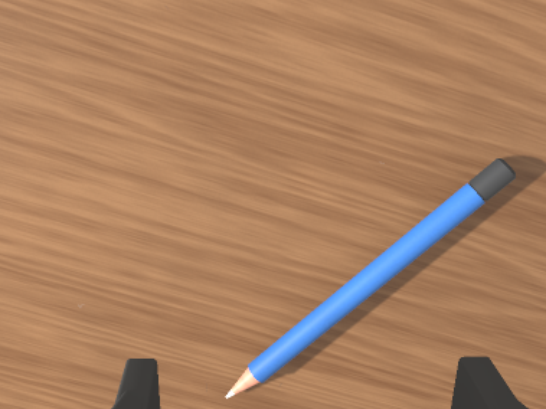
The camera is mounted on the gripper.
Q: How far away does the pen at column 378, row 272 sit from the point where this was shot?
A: Depth: 21.9 cm.
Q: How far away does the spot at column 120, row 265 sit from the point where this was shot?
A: Depth: 22.2 cm.
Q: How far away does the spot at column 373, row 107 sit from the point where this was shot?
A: Depth: 21.0 cm.
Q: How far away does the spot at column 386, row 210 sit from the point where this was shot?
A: Depth: 22.1 cm.
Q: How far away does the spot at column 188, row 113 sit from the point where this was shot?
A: Depth: 20.7 cm.
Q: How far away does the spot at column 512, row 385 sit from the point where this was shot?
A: Depth: 24.5 cm.
